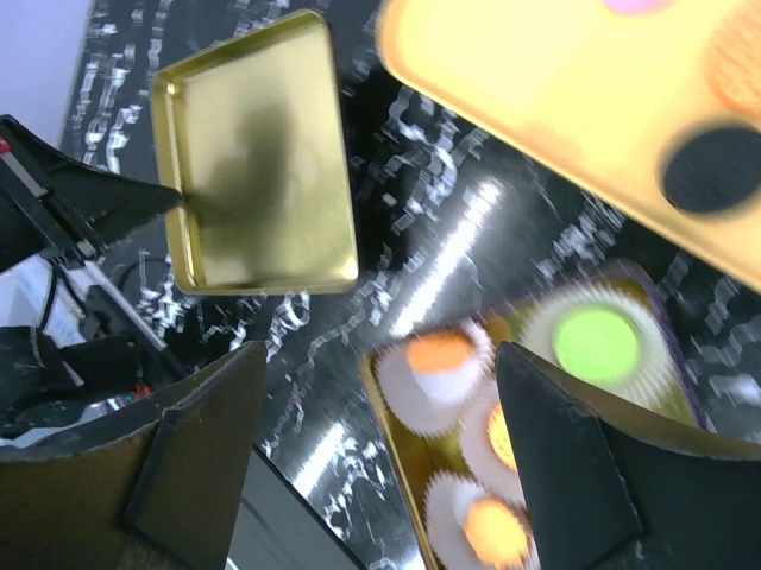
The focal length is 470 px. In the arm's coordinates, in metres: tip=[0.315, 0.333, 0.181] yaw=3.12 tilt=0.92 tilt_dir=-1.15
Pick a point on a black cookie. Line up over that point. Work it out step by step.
Black cookie: at (711, 175)
Where the gripper would land: (490, 311)
Error right in the picture: about 0.102 m
Error up in the picture: about 0.068 m
Picture right, in the arm's axes = (cos(yaw), sin(yaw)) = (cos(3.12), sin(3.12)) = (-1.000, 0.022)
Picture up, in the arm's axes = (-sin(yaw), cos(yaw)) = (-0.022, -1.000)
Move = error right * picture right + error up * picture up = 0.102 * (-1.000, 0.022) + 0.068 * (-0.022, -1.000) = (-0.103, -0.066) m
Target = tip + move = (0.315, 0.333) + (-0.103, -0.066) = (0.212, 0.267) m
Length of the move = sqrt((-0.103)^2 + (-0.066)^2) = 0.122 m
Lined up before moving (within 0.02 m)? 0.122 >= 0.02, so no
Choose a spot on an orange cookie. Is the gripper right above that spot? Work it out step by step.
Orange cookie: at (733, 56)
Where the gripper would land: (490, 311)
Error right in the picture: about 0.107 m
Error up in the picture: about 0.123 m
Picture right, in the arm's axes = (cos(yaw), sin(yaw)) = (cos(3.12), sin(3.12)) = (-1.000, 0.022)
Picture up, in the arm's axes = (-sin(yaw), cos(yaw)) = (-0.022, -1.000)
Move = error right * picture right + error up * picture up = 0.107 * (-1.000, 0.022) + 0.123 * (-0.022, -1.000) = (-0.110, -0.121) m
Target = tip + move = (0.315, 0.333) + (-0.110, -0.121) = (0.205, 0.212) m
Length of the move = sqrt((-0.110)^2 + (-0.121)^2) = 0.164 m
Lined up (within 0.02 m)? 0.164 >= 0.02, so no
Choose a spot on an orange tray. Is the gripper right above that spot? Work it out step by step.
Orange tray: at (592, 89)
Where the gripper would land: (490, 311)
Error right in the picture: about 0.046 m
Error up in the picture: about 0.122 m
Picture right, in the arm's axes = (cos(yaw), sin(yaw)) = (cos(3.12), sin(3.12)) = (-1.000, 0.022)
Picture up, in the arm's axes = (-sin(yaw), cos(yaw)) = (-0.022, -1.000)
Move = error right * picture right + error up * picture up = 0.046 * (-1.000, 0.022) + 0.122 * (-0.022, -1.000) = (-0.049, -0.121) m
Target = tip + move = (0.315, 0.333) + (-0.049, -0.121) = (0.266, 0.212) m
Length of the move = sqrt((-0.049)^2 + (-0.121)^2) = 0.131 m
Lined up (within 0.02 m)? 0.131 >= 0.02, so no
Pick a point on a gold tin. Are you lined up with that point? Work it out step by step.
Gold tin: at (250, 131)
Where the gripper would land: (490, 311)
Error right in the picture: about -0.183 m
Error up in the picture: about 0.125 m
Picture right, in the arm's axes = (cos(yaw), sin(yaw)) = (cos(3.12), sin(3.12)) = (-1.000, 0.022)
Picture up, in the arm's axes = (-sin(yaw), cos(yaw)) = (-0.022, -1.000)
Move = error right * picture right + error up * picture up = -0.183 * (-1.000, 0.022) + 0.125 * (-0.022, -1.000) = (0.180, -0.129) m
Target = tip + move = (0.315, 0.333) + (0.180, -0.129) = (0.495, 0.204) m
Length of the move = sqrt(0.180^2 + (-0.129)^2) = 0.221 m
Lined up (within 0.02 m)? 0.221 >= 0.02, so no
